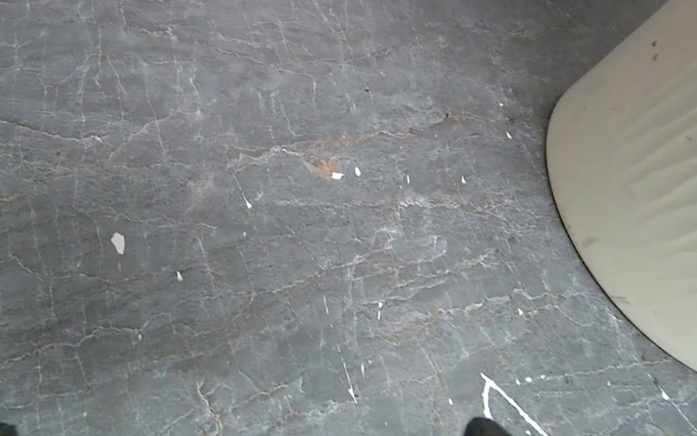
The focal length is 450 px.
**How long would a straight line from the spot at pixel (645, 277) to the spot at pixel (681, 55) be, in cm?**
11.1 cm

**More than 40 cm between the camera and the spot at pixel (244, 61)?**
no

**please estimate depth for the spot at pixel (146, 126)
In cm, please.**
23.2 cm

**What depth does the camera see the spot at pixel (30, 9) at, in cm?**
22.7 cm

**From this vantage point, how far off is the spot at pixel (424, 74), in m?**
0.334 m

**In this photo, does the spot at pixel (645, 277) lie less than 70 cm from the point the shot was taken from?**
yes

